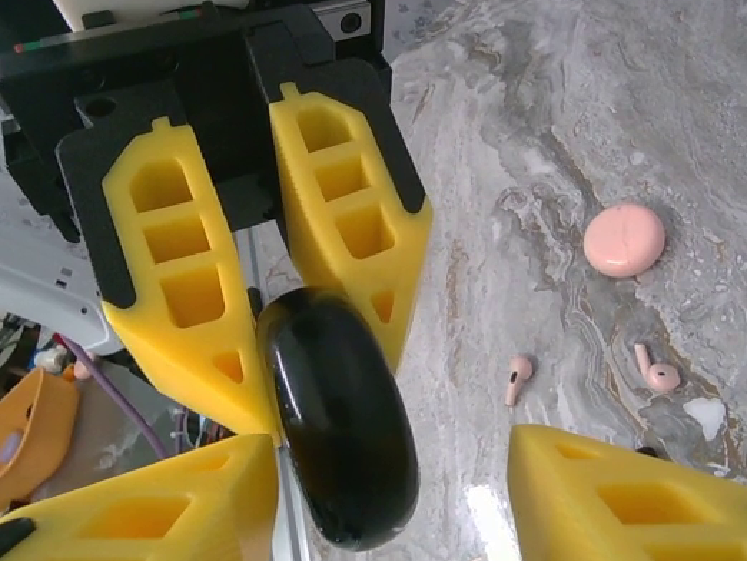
If this photo were flipped top to bottom, which half would the part of the round pink case @ 624,239 appear in, left or right? right
If I push the round pink case @ 624,239 from its left side, will it move toward the centre or away from the centre of the photo? away from the centre
